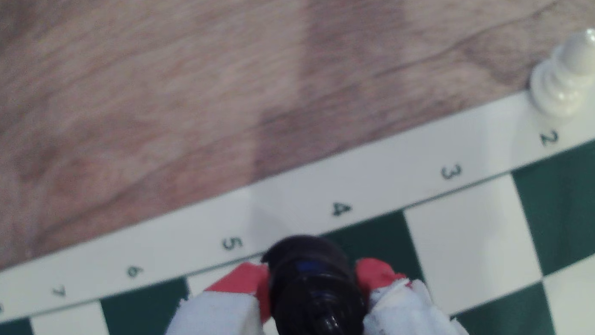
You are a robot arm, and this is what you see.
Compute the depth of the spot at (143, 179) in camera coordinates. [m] 0.181 metres
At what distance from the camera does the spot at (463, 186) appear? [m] 0.162 metres
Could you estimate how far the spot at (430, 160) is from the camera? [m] 0.165 metres
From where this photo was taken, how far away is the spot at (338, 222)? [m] 0.166 metres
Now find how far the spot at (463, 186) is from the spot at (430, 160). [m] 0.014 metres
